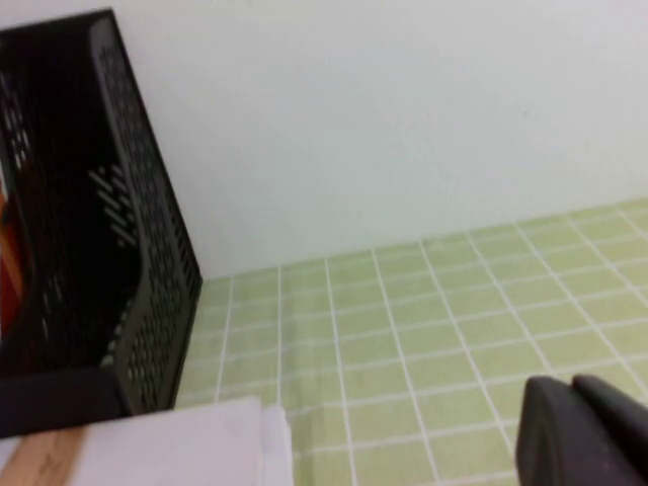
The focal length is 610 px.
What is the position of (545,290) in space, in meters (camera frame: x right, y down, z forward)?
(0.185, 0.032, 0.498)

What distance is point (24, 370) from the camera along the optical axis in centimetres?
39.1

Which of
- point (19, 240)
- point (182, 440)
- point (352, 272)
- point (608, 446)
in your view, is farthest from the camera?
point (352, 272)

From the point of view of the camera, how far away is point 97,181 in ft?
1.79

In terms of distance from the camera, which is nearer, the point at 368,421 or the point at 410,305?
the point at 368,421

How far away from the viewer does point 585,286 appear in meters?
0.50

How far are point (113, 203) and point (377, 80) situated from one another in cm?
25.9

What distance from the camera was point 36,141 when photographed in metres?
0.47

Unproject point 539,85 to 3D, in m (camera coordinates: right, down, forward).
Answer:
(0.194, -0.144, 0.536)

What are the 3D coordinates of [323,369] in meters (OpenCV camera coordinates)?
(0.005, 0.088, 0.453)

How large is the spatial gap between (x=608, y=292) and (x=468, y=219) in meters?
0.15

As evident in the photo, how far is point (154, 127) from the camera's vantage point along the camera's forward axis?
529 mm

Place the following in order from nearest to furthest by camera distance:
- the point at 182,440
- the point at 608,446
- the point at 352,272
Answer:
the point at 608,446, the point at 182,440, the point at 352,272

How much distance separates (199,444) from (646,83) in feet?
1.58

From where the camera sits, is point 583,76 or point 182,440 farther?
point 583,76

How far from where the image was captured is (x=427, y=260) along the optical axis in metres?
0.56

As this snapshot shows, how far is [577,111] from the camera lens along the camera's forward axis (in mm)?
550

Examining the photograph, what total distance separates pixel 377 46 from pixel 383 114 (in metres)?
0.06

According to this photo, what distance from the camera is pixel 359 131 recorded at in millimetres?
543

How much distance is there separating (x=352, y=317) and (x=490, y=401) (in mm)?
138

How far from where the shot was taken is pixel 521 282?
0.51 metres

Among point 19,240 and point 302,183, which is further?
point 302,183

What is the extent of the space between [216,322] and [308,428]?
0.523 ft
